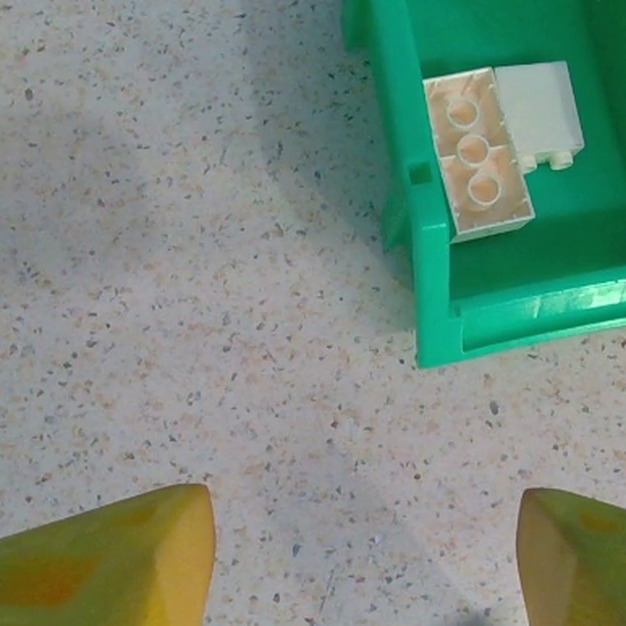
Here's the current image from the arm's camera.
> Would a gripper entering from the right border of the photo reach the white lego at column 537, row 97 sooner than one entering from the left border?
yes
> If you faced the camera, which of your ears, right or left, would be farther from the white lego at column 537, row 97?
right
